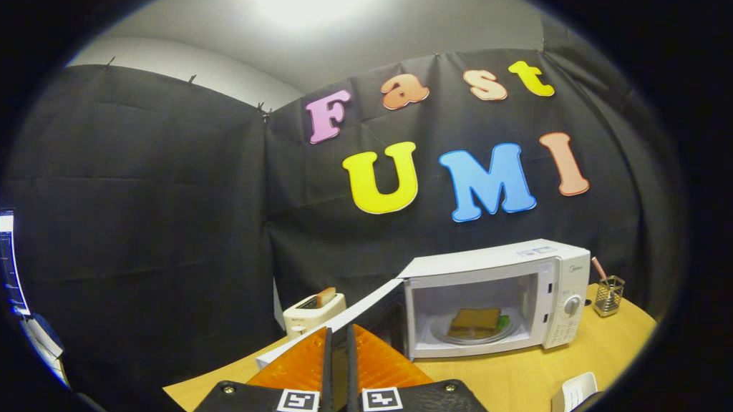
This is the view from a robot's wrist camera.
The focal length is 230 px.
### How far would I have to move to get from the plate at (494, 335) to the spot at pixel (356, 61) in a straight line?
2599 millimeters.

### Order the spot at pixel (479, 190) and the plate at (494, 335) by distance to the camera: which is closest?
The plate at (494, 335).

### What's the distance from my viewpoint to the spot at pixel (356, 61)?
1975 millimeters.

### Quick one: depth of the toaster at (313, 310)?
503 millimeters.

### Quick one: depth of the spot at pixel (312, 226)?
1032 millimeters.

